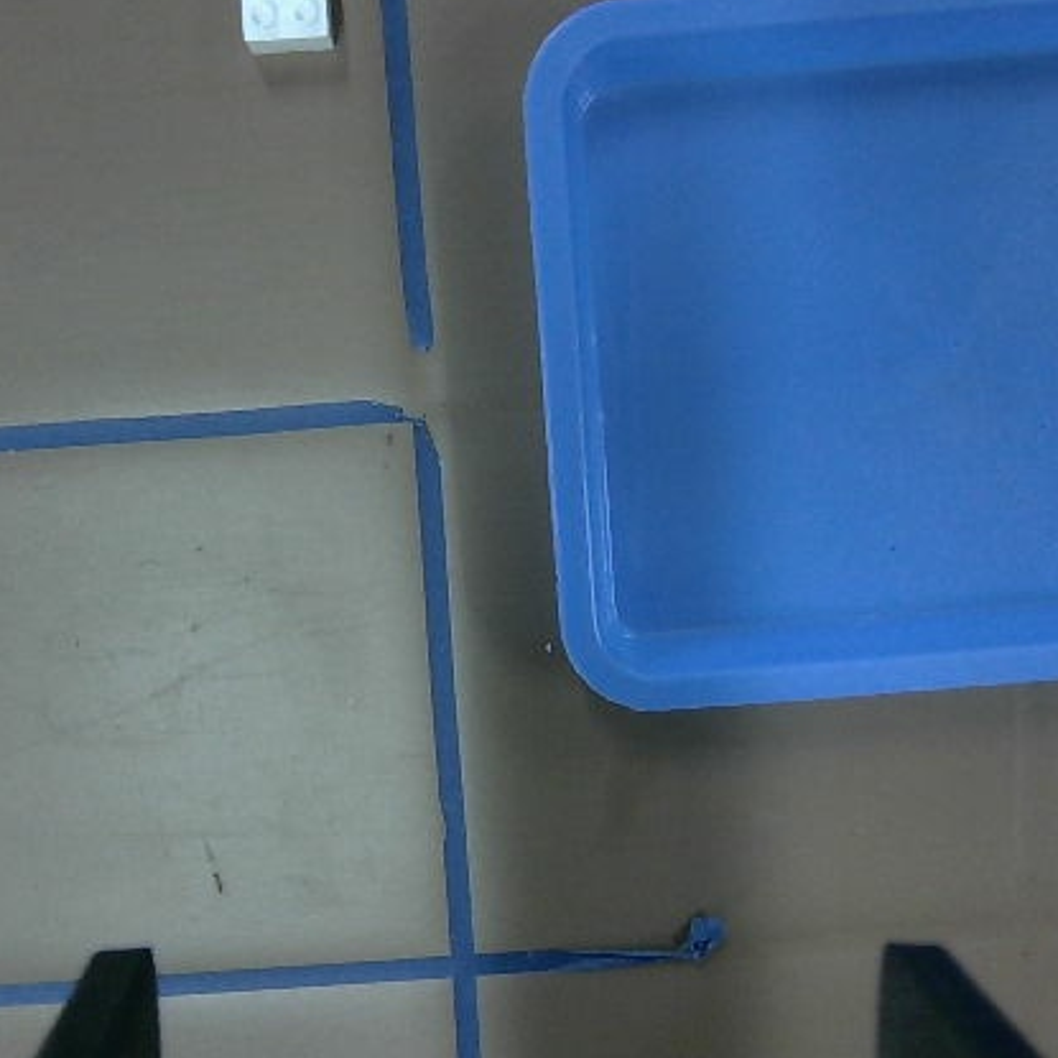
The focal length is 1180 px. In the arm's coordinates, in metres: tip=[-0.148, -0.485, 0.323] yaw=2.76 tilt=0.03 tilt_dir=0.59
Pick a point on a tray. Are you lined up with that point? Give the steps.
Tray: pixel (885, 330)
Spot straight below the gripper: (476, 569)
Offset right in the image ~ 0.164 m
Offset up in the image ~ 0.097 m
Image right, in the arm's axes = (cos(yaw), sin(yaw)) = (cos(2.76), sin(2.76)) = (-0.928, 0.372)
Image up, in the arm's axes = (-sin(yaw), cos(yaw)) = (-0.372, -0.928)
Move = offset right * image right + offset up * image up = 0.164 * (-0.928, 0.372) + 0.097 * (-0.372, -0.928) = (-0.188, -0.029) m
Goal = tip + move = (-0.148, -0.485) + (-0.188, -0.029) = (-0.336, -0.514) m
Length of the move = sqrt((-0.188)**2 + (-0.029)**2) = 0.190 m
Lined up (within 0.02 m)? 0.190 >= 0.02, so no
